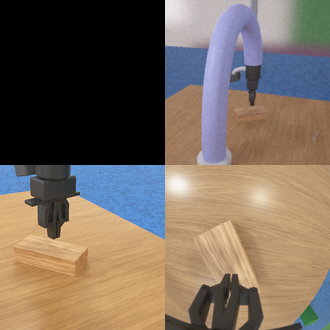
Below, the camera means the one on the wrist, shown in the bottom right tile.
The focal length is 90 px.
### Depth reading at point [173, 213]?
11.9 cm

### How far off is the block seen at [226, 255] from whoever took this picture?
11.5 cm

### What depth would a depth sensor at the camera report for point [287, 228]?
14.2 cm

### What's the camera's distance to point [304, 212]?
13.6 cm

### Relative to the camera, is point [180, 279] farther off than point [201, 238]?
yes

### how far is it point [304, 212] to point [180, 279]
27.8 cm

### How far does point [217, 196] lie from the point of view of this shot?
12.1 cm

